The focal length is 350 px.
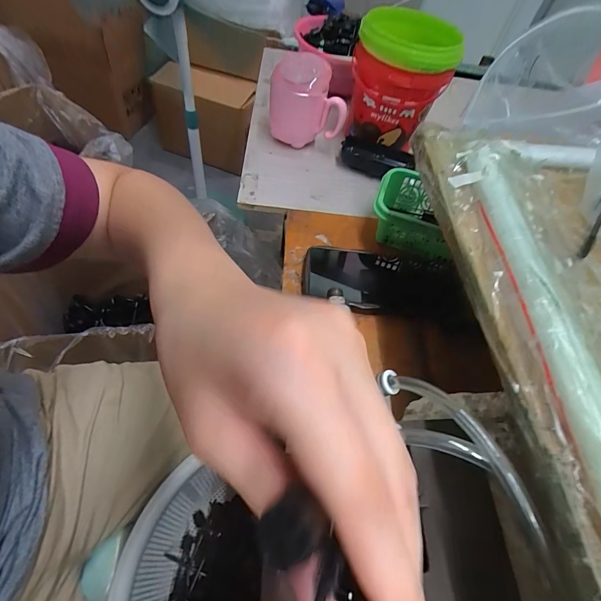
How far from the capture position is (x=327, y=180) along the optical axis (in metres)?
0.499

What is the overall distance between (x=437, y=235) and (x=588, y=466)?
0.274 metres

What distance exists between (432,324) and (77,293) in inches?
35.46

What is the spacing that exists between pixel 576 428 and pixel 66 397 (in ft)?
1.479

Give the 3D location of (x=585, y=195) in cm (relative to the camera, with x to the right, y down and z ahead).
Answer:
(23.0, -8.5, 28.3)

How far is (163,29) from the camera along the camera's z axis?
85.1cm

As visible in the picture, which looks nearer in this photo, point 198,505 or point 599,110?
point 599,110

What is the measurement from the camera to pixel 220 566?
439 mm

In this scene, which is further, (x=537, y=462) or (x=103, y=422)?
(x=103, y=422)

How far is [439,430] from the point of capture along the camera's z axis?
18.3 centimetres

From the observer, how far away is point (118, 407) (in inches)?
15.83

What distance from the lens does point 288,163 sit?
0.503 m

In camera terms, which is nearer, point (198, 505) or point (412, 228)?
point (412, 228)

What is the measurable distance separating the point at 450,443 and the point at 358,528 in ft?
0.387

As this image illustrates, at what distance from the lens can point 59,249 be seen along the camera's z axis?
0.257 meters

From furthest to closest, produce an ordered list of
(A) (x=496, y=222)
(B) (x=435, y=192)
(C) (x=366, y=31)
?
(C) (x=366, y=31) → (B) (x=435, y=192) → (A) (x=496, y=222)

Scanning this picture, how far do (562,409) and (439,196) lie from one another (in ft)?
0.580

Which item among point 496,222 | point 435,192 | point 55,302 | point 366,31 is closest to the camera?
point 496,222

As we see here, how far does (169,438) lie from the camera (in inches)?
16.07

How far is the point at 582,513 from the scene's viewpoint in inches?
5.81

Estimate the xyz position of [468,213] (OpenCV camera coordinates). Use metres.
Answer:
(0.126, -0.066, 0.265)

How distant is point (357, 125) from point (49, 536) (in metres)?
0.592

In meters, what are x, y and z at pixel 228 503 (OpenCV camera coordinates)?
(-0.099, 0.279, 0.483)
